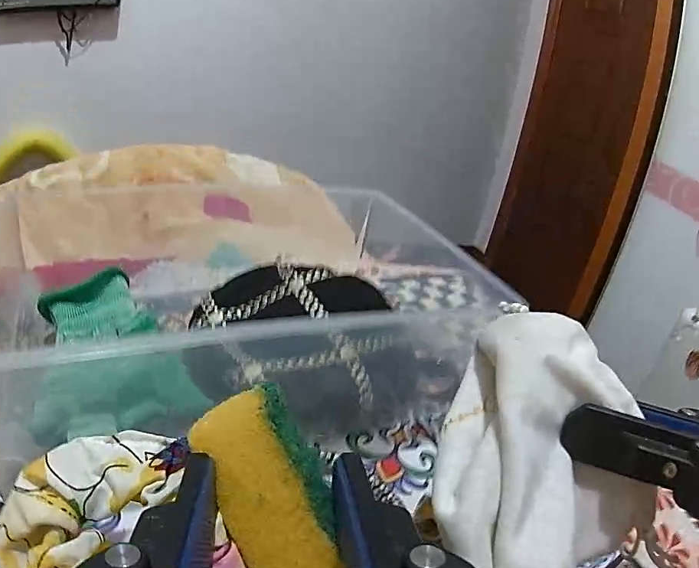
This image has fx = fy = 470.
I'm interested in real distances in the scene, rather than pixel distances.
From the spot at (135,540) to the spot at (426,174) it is 88.1 inches.
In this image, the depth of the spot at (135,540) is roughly 3.0 inches.
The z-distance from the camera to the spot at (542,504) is 4.5 inches.
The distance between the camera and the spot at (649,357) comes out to 46.5 inches.
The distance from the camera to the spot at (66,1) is 40.3 inches.
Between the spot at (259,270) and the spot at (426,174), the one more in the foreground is the spot at (259,270).
